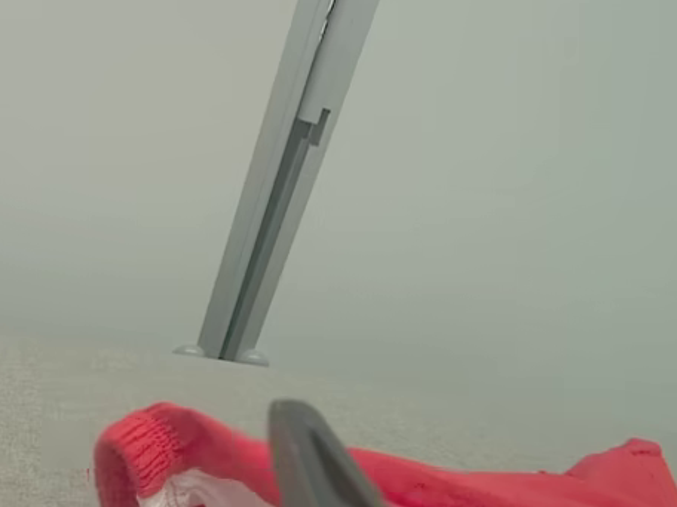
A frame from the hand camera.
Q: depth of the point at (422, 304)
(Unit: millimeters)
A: 850
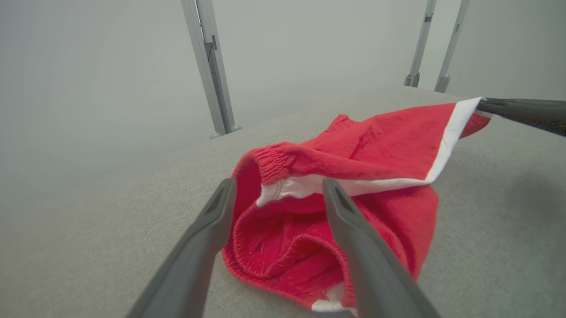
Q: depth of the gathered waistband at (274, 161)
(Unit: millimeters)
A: 138
